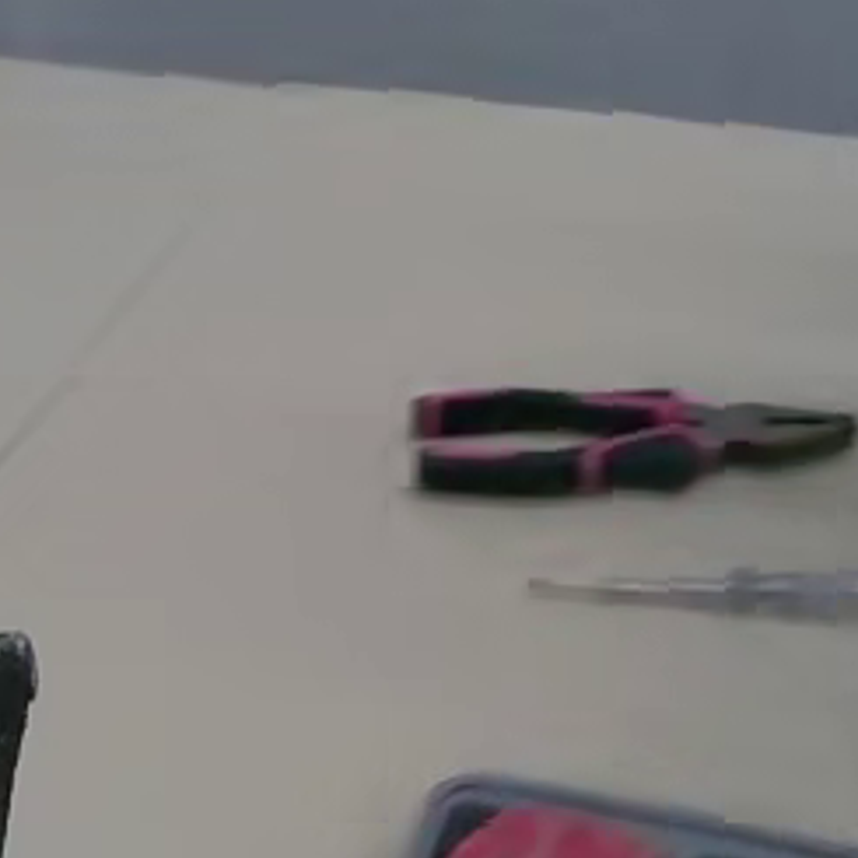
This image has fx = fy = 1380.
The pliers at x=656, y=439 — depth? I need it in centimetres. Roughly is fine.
47 cm
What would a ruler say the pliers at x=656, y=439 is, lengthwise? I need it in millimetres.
150 mm
